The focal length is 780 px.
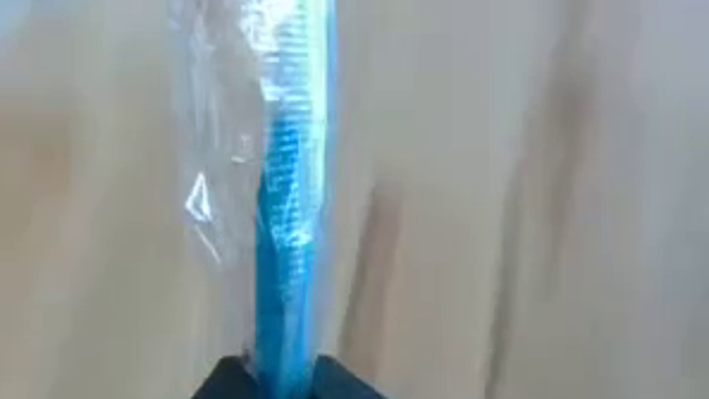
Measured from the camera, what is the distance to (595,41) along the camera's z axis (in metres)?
0.279

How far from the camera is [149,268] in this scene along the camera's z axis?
8.29 inches

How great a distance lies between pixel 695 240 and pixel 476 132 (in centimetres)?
7.4

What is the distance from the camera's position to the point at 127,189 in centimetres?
21.8

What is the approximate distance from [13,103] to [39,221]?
1.50 inches

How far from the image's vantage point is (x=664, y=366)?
9.36 inches

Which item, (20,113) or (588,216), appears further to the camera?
(588,216)

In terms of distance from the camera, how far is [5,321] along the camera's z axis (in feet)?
0.640

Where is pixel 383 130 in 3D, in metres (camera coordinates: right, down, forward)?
(0.008, -0.021, 0.246)

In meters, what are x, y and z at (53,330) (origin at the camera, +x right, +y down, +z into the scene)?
(-0.081, 0.035, 0.197)

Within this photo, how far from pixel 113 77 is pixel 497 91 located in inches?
4.77

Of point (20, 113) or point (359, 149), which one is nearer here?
point (20, 113)

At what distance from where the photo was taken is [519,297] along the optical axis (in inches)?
9.25

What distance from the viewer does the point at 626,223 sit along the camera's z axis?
0.254 m

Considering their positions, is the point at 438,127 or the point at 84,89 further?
the point at 438,127

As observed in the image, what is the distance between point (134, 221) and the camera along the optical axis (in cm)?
21.5

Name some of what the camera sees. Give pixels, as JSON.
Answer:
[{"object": "wrapped toothbrush", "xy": [280, 201]}]

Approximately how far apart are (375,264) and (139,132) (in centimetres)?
7.9
